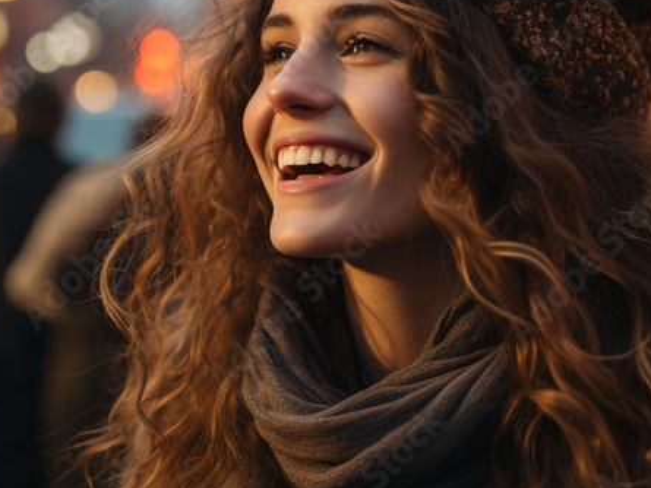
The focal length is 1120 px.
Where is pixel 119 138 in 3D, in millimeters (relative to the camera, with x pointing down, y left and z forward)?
(-1138, 2195, 12225)

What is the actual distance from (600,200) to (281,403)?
28.6 inches

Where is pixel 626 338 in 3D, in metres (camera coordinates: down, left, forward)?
(0.18, -0.58, 2.11)

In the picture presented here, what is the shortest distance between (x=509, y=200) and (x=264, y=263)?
0.67m

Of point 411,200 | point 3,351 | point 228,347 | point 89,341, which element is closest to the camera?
point 411,200

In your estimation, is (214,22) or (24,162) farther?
(24,162)

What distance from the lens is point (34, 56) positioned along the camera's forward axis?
31473 mm

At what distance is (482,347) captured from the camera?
2114mm

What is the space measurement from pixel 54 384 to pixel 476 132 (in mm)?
3543

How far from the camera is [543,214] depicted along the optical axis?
2072 millimetres

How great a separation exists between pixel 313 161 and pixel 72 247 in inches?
116

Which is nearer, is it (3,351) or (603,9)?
(603,9)

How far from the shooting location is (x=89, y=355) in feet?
16.4

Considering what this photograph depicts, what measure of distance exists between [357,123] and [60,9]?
52618 mm

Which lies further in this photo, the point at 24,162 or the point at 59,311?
the point at 24,162

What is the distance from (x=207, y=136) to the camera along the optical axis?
2625mm

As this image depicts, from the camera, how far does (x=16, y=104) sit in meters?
6.38

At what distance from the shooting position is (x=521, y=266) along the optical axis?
6.92 feet

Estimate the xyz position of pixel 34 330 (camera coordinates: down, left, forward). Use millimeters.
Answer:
(424, 1412, 5618)

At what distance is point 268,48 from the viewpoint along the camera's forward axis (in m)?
2.30

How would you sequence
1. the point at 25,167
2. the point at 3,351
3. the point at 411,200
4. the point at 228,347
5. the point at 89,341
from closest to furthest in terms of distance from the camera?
the point at 411,200 < the point at 228,347 < the point at 3,351 < the point at 89,341 < the point at 25,167

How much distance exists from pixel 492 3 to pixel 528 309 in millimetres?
578

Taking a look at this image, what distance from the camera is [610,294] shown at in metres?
2.16
